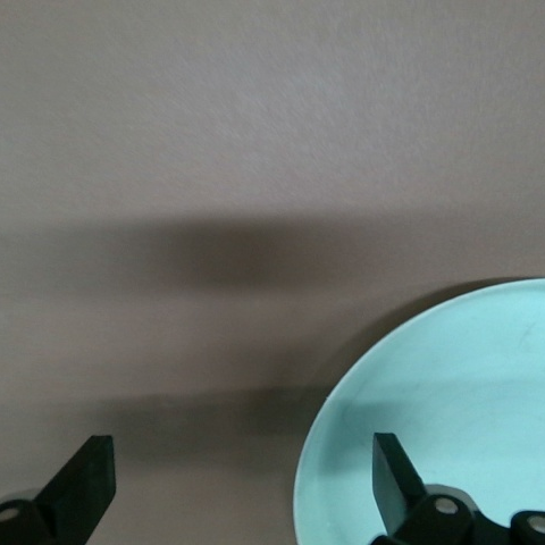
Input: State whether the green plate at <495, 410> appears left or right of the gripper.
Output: Looks like right.
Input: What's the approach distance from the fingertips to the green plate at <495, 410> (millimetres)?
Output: Approximately 17 millimetres.
